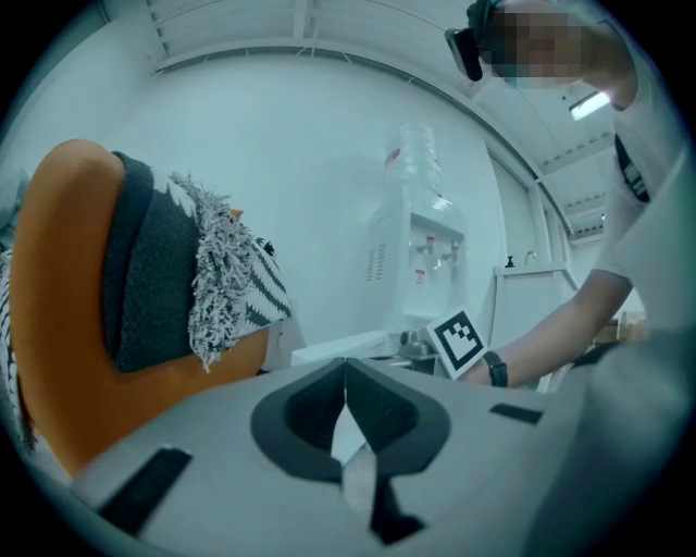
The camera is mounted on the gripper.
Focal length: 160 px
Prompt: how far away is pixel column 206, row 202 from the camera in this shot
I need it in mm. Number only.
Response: 134

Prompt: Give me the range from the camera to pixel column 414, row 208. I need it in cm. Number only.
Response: 44.8

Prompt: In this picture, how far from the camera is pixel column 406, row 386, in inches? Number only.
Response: 2.4

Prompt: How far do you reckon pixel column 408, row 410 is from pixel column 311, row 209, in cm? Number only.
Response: 77.5

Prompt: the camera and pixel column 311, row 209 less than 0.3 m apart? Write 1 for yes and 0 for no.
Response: 0

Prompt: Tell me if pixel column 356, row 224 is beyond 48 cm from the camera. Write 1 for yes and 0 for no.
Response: 1

